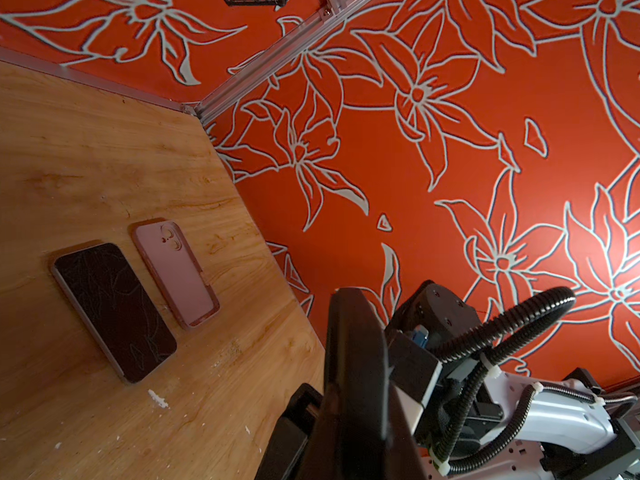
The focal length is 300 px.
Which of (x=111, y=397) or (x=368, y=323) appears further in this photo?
(x=111, y=397)

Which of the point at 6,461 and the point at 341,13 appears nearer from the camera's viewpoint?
the point at 6,461

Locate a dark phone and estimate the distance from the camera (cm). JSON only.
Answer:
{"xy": [114, 309], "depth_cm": 36.8}

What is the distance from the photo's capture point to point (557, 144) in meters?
0.580

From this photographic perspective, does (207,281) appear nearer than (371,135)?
Yes

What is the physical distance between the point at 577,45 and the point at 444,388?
70.3 cm

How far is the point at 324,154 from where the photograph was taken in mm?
728

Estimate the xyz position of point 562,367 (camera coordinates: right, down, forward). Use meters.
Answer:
(0.571, 0.281, 0.664)

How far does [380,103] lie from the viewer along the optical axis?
26.36 inches

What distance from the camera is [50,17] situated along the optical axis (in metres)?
0.420

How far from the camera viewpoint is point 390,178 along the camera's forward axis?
2.278 feet

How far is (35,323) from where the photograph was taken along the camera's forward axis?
1.022ft

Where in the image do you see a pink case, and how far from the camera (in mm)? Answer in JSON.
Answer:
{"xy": [177, 274], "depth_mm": 465}

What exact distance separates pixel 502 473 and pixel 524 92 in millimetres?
635

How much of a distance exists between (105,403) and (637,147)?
3.072 feet

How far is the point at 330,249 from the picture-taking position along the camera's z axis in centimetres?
76.9

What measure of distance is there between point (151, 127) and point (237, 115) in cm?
24.5

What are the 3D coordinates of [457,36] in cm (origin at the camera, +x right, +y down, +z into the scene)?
(29.4, -40.5, 59.9)

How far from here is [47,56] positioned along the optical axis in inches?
18.36
